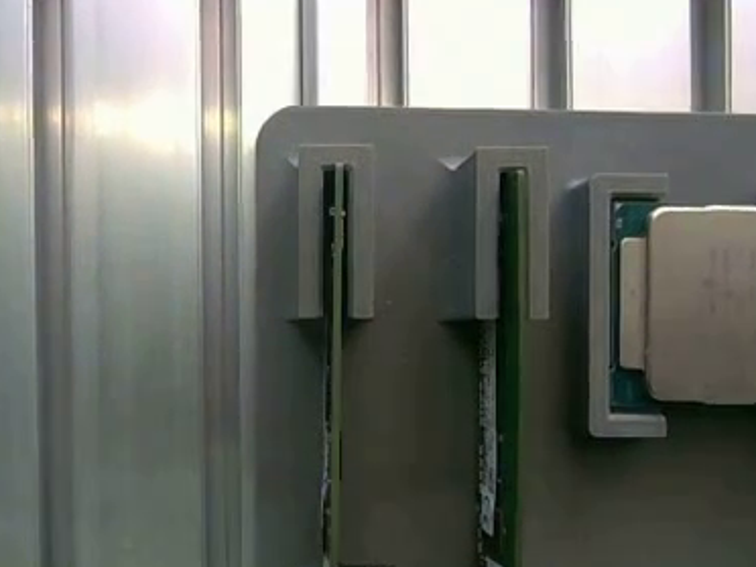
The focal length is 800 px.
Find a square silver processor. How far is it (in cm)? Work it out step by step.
Position in the image: (730, 293)
Edge pixels: (723, 208), (723, 403)
Size in pixels = 403 - 208 = 195 px
Real size ≈ 4.3 cm
Depth = focal length × real size / size in pixels = 800 × 4.3 / 195 = 17.6 cm
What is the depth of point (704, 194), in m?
0.187
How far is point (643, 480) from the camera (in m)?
0.187
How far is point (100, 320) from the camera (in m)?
0.190
